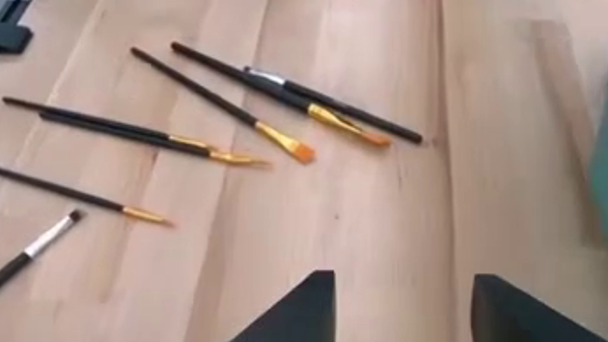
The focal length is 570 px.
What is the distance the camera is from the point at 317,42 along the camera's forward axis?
429 mm

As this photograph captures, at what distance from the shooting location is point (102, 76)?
0.428 metres

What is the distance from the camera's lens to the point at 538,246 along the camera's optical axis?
300 mm

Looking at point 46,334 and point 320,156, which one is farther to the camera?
point 320,156

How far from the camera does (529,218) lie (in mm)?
312

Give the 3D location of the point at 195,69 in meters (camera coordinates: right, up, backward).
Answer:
(-0.076, 0.072, -0.422)

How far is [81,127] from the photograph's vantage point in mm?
396

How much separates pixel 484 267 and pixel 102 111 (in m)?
0.273

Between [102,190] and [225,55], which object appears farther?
[225,55]

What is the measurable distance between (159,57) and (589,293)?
333 mm

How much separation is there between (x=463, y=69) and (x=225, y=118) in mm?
167

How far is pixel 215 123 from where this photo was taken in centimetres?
38.6

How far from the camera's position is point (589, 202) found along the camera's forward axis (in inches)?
12.38

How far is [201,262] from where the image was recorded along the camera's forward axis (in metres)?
0.319

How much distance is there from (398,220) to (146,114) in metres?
0.188

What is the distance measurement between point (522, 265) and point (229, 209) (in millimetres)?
170

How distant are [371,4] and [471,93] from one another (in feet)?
0.404

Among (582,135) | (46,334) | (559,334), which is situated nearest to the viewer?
(559,334)

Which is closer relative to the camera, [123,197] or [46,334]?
[46,334]

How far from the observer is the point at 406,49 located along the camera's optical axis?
41.5 cm

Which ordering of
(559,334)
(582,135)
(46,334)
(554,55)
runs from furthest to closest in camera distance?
(554,55) → (582,135) → (46,334) → (559,334)

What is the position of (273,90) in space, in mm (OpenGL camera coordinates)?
(-20, 54, -395)

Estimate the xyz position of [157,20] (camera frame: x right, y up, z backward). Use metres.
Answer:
(-0.113, 0.117, -0.465)
